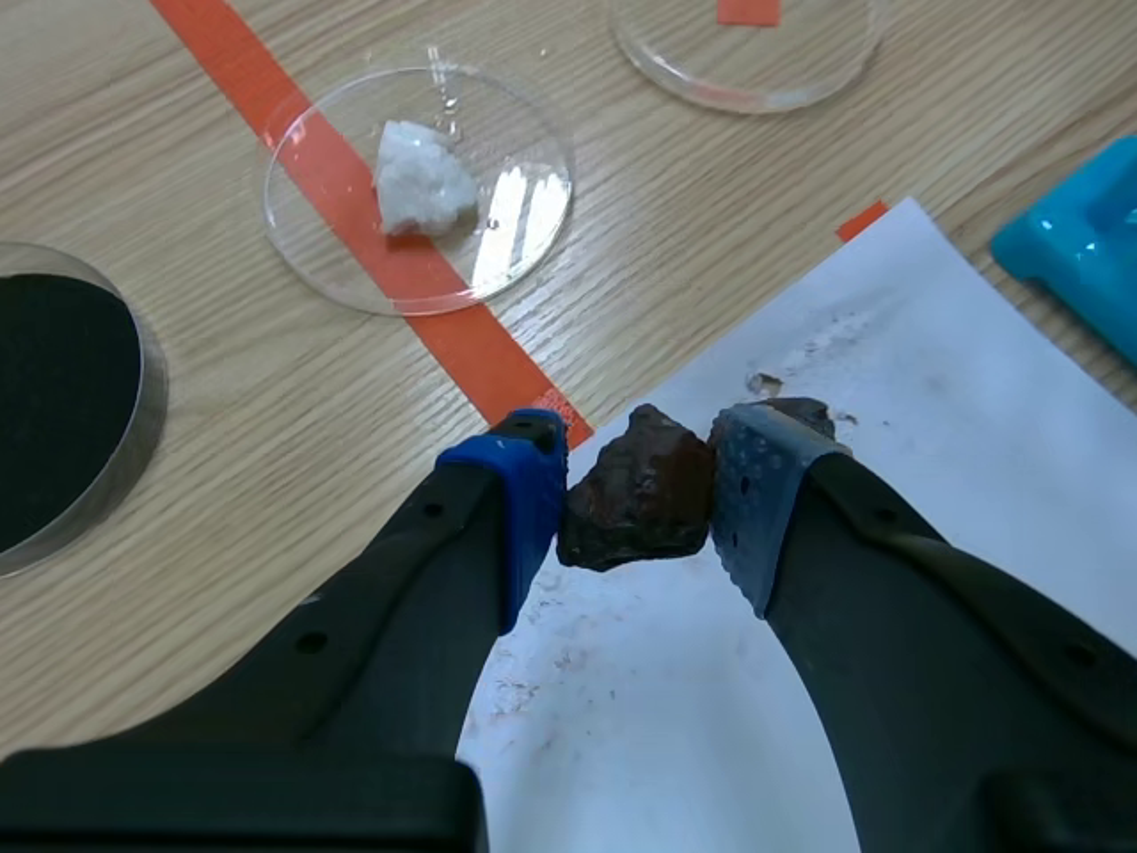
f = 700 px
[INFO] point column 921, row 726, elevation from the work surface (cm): 8
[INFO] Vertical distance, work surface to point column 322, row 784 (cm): 11
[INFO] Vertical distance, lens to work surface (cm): 17
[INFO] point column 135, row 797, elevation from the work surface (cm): 11
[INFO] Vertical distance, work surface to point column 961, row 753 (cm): 8
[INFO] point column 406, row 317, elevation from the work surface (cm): 0
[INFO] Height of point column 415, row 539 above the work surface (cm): 8
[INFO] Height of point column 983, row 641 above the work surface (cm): 9
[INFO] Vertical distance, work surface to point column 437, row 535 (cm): 8
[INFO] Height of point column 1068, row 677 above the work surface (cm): 10
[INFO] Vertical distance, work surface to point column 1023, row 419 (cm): 0
